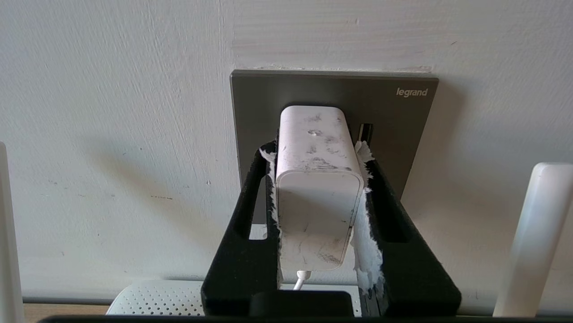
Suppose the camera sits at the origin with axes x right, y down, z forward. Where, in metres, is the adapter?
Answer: (0.010, 0.009, 0.100)
